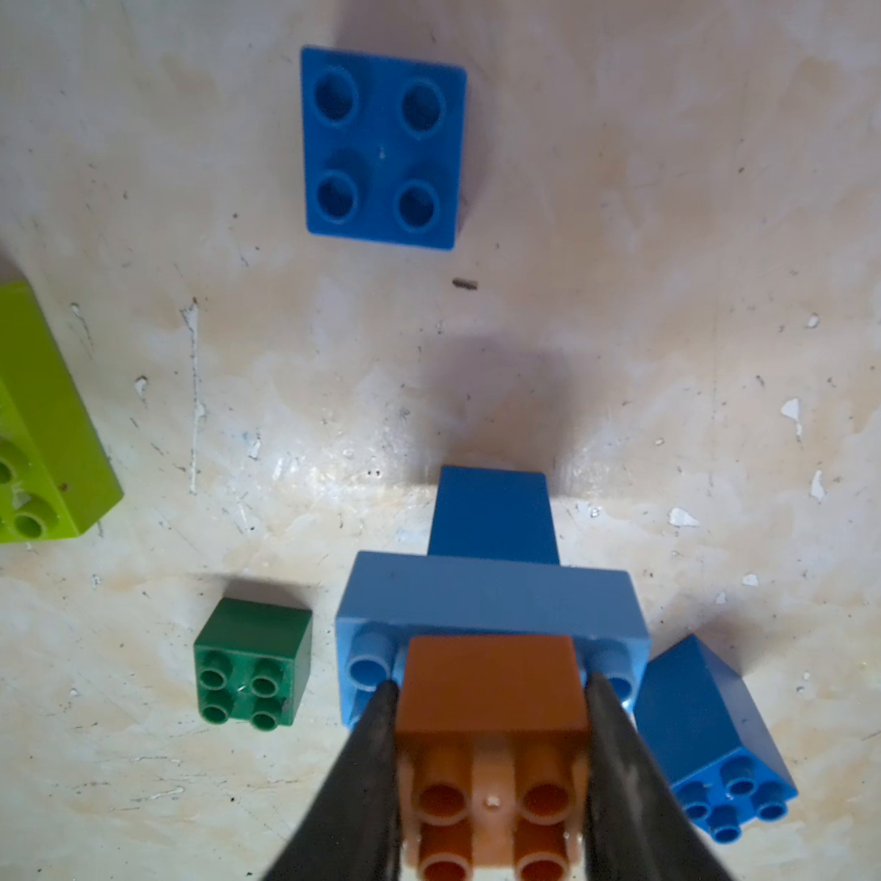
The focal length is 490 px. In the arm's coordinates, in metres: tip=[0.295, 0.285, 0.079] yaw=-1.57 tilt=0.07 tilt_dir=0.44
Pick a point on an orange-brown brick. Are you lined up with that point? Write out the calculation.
Orange-brown brick: at (488, 802)
Where the gripper would land: (490, 705)
Error right in the image ~ 0.001 m
Error up in the image ~ 0.000 m
Image right, in the arm's axes = (cos(yaw), sin(yaw)) = (cos(-1.57), sin(-1.57)) = (0.001, -1.000)
Image up, in the arm's axes = (-sin(yaw), cos(yaw)) = (1.000, 0.001)
Move = error right * image right + error up * image up = 0.001 * (0.001, -1.000) + 0.000 * (1.000, 0.001) = (0.000, -0.001) m
Target = tip + move = (0.295, 0.285) + (0.000, -0.001) = (0.295, 0.284) m
Length of the move = sqrt(0.000**2 + (-0.001)**2) = 0.001 m
Lined up (within 0.02 m)? 0.001 < 0.02, so yes
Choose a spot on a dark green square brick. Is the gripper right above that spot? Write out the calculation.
Dark green square brick: at (252, 661)
Where the gripper would land: (490, 705)
Error right in the image ~ -0.077 m
Error up in the image ~ -0.043 m (as if seen from straight overhead; perspective puts the point's pixel above the landing spot)
Image right, in the arm's axes = (cos(yaw), sin(yaw)) = (cos(-1.57), sin(-1.57)) = (0.001, -1.000)
Image up, in the arm's axes = (-sin(yaw), cos(yaw)) = (1.000, 0.001)
Move = error right * image right + error up * image up = -0.077 * (0.001, -1.000) + (-0.043) * (1.000, 0.001) = (-0.043, 0.077) m
Target = tip + move = (0.295, 0.285) + (-0.043, 0.077) = (0.252, 0.362) m
Length of the move = sqrt((-0.043)**2 + 0.077**2) = 0.088 m
Lined up (within 0.02 m)? 0.088 >= 0.02, so no
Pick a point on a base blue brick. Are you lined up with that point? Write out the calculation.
Base blue brick: at (492, 512)
Where the gripper would land: (490, 705)
Error right in the image ~ 0.000 m
Error up in the image ~ 0.010 m
Image right, in the arm's axes = (cos(yaw), sin(yaw)) = (cos(-1.57), sin(-1.57)) = (0.001, -1.000)
Image up, in the arm's axes = (-sin(yaw), cos(yaw)) = (1.000, 0.001)
Move = error right * image right + error up * image up = 0.000 * (0.001, -1.000) + 0.010 * (1.000, 0.001) = (0.010, 0.000) m
Target = tip + move = (0.295, 0.285) + (0.010, 0.000) = (0.305, 0.285) m
Length of the move = sqrt(0.010**2 + 0.000**2) = 0.010 m
Lined up (within 0.02 m)? 0.010 < 0.02, so yes
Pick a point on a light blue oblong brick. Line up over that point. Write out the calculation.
Light blue oblong brick: at (488, 592)
Where the gripper would land: (490, 705)
Error right in the image ~ -0.001 m
Error up in the image ~ 0.011 m
Image right, in the arm's axes = (cos(yaw), sin(yaw)) = (cos(-1.57), sin(-1.57)) = (0.001, -1.000)
Image up, in the arm's axes = (-sin(yaw), cos(yaw)) = (1.000, 0.001)
Move = error right * image right + error up * image up = -0.001 * (0.001, -1.000) + 0.011 * (1.000, 0.001) = (0.011, 0.001) m
Target = tip + move = (0.295, 0.285) + (0.011, 0.001) = (0.306, 0.286) m
Length of the move = sqrt(0.011**2 + 0.001**2) = 0.011 m
Lined up to begin with (within 0.02 m)? 0.011 < 0.02, so yes
